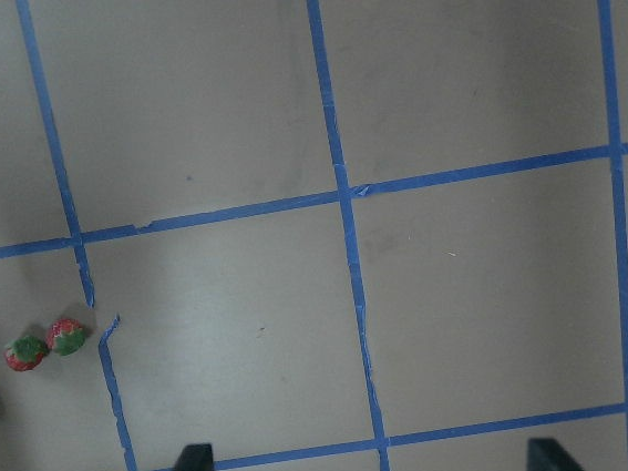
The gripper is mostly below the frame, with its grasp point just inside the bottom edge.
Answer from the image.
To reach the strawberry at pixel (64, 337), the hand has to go left.
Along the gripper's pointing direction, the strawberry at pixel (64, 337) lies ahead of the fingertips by 0.280 metres.
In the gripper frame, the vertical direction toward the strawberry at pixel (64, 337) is down.
